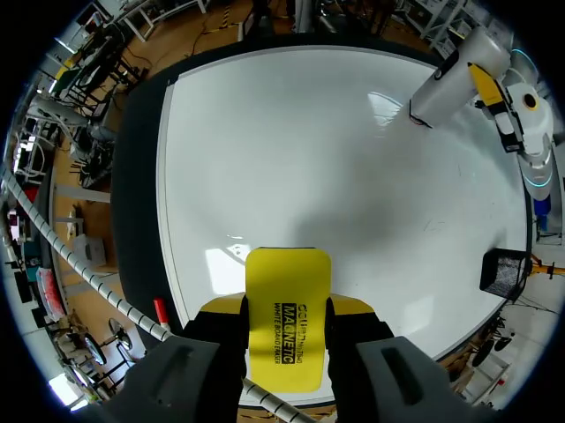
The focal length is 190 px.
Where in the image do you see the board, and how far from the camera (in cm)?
[336, 177], 20.1 cm

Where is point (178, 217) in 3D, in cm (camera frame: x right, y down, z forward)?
(-13.5, 0.2, 20.4)

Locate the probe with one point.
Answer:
[445, 85]

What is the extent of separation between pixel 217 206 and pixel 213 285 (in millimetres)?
94

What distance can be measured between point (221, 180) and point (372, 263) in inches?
7.92

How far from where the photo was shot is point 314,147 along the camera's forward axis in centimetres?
20.3

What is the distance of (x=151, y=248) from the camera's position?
20.7 centimetres

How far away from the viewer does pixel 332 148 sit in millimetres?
202

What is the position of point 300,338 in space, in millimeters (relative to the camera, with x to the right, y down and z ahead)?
(7, 69, 88)

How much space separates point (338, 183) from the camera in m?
0.200

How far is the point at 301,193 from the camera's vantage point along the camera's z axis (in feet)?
0.659

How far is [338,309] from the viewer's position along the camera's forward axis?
8.2cm

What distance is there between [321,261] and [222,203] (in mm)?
146

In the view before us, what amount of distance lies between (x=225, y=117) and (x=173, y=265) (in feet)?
0.668

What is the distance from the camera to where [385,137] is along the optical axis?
0.201 meters

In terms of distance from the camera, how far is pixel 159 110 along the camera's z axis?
0.711ft

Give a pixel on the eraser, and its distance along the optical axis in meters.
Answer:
[288,328], 0.088 meters
